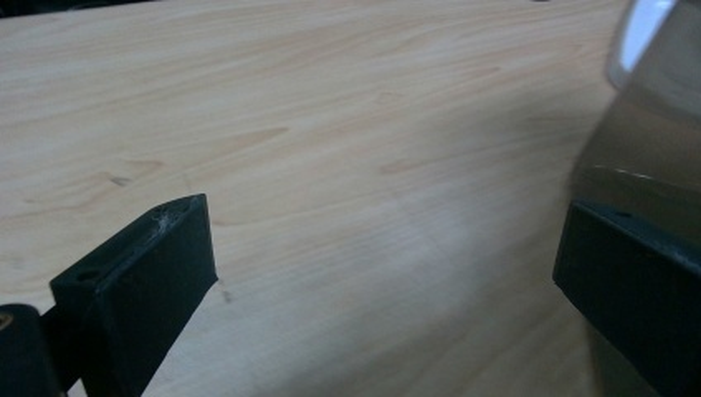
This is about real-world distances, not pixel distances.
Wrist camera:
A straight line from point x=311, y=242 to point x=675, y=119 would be 273 mm long.
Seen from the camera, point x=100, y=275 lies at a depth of 59 mm.
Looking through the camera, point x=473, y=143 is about 221 mm away.
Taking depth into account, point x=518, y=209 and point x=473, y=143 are 52 mm apart.
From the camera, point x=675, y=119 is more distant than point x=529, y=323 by 100 mm.
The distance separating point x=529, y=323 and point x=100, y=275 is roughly 156 mm.
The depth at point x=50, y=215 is 169 mm.
